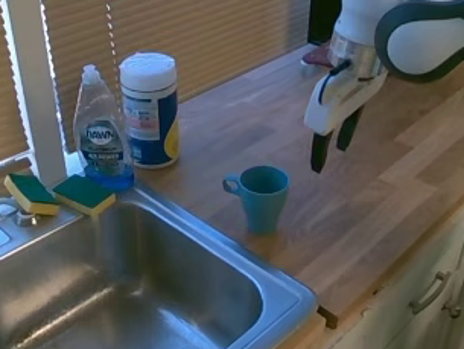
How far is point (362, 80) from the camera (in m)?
0.87
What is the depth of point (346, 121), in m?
0.98
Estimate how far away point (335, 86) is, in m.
0.83
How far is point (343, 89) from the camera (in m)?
0.84
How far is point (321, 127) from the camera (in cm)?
84.7
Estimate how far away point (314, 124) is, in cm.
85.2
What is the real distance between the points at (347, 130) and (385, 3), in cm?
25.7
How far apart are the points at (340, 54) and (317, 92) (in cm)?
6.6
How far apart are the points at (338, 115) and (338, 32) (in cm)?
11.5
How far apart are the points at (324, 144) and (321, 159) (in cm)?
3.2
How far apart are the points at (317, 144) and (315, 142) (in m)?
0.003
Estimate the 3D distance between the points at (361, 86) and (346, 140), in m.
0.13
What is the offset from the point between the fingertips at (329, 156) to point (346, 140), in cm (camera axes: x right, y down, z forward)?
3.1, -2.4, 1.7
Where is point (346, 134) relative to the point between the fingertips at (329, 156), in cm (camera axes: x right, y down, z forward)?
3.0, -3.4, 1.3
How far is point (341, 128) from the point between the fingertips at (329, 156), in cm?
5.1
